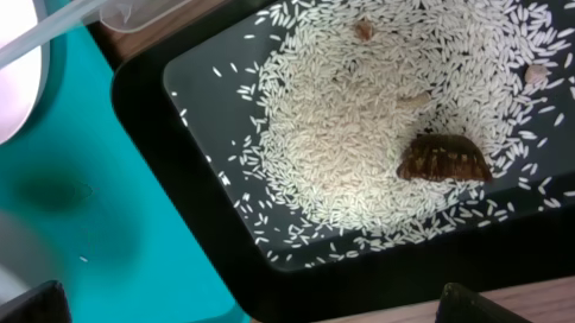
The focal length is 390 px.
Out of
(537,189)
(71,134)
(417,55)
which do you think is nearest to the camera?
(417,55)

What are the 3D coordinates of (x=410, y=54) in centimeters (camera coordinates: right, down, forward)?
(6.1, -5.4, 19.9)

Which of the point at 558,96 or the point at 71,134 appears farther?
the point at 71,134

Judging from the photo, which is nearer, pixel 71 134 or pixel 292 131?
pixel 292 131

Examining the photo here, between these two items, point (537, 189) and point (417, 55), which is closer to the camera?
point (417, 55)

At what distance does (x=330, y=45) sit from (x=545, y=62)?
10.1 centimetres

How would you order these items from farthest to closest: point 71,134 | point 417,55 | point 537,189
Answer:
point 71,134, point 537,189, point 417,55

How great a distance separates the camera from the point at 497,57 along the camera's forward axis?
195mm

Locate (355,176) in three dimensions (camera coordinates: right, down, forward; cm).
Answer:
(3.9, 0.9, 22.9)

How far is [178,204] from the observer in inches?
8.86

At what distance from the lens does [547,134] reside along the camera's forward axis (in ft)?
0.683

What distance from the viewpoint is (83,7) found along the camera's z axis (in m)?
0.114

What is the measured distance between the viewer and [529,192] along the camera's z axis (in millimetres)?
224

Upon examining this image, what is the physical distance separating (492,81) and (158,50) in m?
0.173

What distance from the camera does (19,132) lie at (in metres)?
0.262

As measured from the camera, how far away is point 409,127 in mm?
215

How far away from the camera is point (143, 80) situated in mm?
210

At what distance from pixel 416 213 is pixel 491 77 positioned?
0.086 meters

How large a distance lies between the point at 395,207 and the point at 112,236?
0.692 feet

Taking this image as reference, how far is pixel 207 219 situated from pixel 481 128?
164 millimetres

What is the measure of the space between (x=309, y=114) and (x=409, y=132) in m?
0.055

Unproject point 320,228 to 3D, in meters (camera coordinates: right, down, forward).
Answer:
(0.021, 0.044, 0.255)

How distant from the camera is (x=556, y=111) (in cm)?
20.2
